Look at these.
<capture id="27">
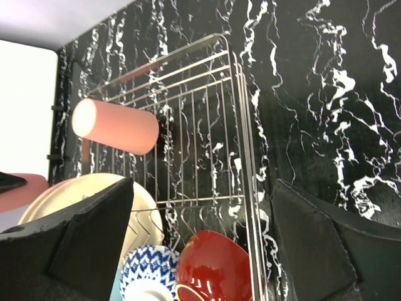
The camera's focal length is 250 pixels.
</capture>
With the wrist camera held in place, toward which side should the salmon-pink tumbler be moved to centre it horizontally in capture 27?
right
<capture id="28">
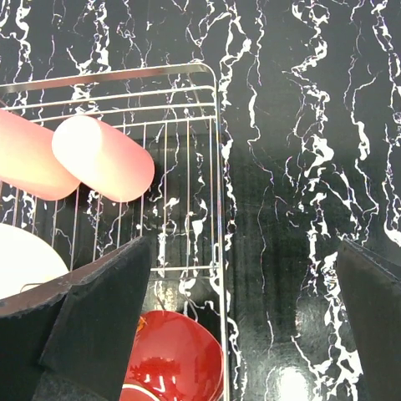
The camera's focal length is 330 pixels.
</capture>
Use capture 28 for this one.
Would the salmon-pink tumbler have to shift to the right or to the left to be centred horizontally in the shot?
right
